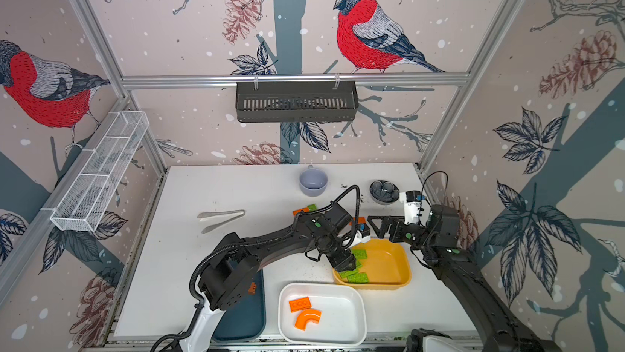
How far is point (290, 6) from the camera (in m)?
0.834
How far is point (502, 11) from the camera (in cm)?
80.4
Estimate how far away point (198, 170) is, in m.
1.236
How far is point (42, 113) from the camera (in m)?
0.676
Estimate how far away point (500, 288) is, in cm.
84.1
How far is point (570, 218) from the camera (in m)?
0.623
